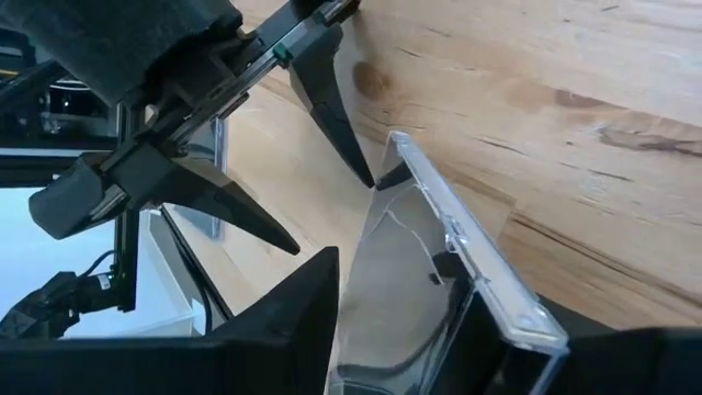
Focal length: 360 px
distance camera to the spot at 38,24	0.121m.
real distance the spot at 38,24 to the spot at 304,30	0.100m.
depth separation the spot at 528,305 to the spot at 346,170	0.150m.
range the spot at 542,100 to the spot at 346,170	0.114m.
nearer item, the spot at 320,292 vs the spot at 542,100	The spot at 320,292.
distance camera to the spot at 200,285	0.396m.
